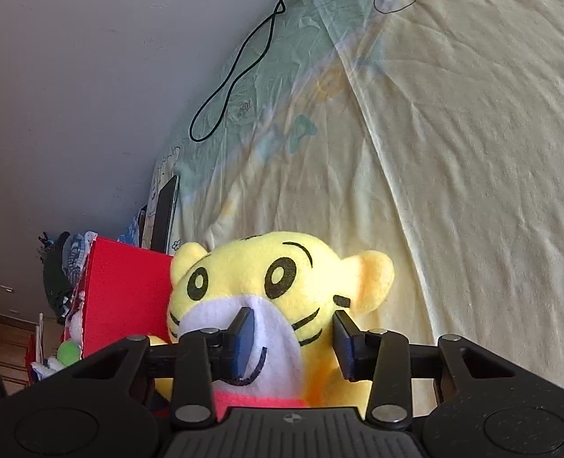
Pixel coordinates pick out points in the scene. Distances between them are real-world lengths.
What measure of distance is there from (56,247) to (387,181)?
936 mm

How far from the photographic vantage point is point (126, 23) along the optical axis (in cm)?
44.5

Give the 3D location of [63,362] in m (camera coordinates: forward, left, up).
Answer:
(0.374, 0.312, -0.188)

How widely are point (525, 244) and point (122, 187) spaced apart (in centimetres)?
89.4

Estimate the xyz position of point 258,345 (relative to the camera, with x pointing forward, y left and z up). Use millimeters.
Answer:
(121, 9, -44)

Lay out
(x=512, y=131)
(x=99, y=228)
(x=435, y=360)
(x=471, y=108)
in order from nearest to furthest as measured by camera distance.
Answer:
1. (x=435, y=360)
2. (x=512, y=131)
3. (x=471, y=108)
4. (x=99, y=228)

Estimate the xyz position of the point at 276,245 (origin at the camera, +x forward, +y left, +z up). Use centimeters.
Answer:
(14.2, 0.2, -0.7)

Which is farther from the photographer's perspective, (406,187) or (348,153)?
(348,153)

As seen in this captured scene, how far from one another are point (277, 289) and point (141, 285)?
0.222 meters

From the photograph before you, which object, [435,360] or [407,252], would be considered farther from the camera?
[407,252]

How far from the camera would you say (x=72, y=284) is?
78.0 centimetres

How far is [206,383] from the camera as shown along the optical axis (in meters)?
0.066

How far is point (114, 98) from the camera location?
22.85 inches

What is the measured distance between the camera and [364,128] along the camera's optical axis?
0.226 metres

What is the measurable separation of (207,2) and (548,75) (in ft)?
1.641

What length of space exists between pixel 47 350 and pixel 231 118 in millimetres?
1314

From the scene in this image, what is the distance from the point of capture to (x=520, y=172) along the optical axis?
13.0cm

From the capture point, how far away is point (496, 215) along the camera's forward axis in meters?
0.137

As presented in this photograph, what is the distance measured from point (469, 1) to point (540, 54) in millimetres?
79

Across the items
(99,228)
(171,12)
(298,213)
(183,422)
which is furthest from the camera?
(99,228)

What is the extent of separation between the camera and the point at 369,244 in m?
0.197

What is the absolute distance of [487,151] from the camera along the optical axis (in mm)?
147

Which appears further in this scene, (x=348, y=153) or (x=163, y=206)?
(x=163, y=206)
